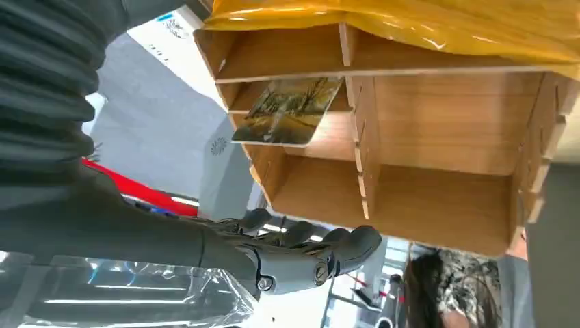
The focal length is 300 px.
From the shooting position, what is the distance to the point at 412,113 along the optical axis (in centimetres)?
21.3

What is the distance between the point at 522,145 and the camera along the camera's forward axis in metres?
0.20

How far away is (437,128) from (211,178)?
1.17 metres

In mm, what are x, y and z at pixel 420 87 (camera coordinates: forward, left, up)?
(196, -86, 53)

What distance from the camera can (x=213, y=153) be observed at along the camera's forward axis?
1.36m

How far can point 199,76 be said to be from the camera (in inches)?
12.30

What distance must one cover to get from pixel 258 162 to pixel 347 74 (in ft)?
0.43

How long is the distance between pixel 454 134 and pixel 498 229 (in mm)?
73

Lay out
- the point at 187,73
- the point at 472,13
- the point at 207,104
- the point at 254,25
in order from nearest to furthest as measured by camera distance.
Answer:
the point at 472,13 < the point at 254,25 < the point at 187,73 < the point at 207,104

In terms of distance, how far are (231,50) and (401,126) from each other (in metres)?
0.14

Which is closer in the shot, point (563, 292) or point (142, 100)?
point (563, 292)

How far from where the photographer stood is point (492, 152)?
209 millimetres

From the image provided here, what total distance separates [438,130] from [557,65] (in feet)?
0.32

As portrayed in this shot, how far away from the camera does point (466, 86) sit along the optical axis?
0.602 ft

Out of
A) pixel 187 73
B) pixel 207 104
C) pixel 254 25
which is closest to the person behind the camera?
pixel 254 25

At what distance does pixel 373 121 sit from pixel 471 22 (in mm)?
96

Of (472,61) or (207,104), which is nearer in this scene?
(472,61)

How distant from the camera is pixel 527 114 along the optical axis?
18.2cm

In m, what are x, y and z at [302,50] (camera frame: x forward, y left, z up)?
(0.183, -0.007, 0.072)

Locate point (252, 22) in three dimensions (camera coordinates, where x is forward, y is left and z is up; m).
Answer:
(0.174, 0.022, 0.085)

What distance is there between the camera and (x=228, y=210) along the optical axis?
4.187 feet

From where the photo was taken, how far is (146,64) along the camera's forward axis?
190.4cm
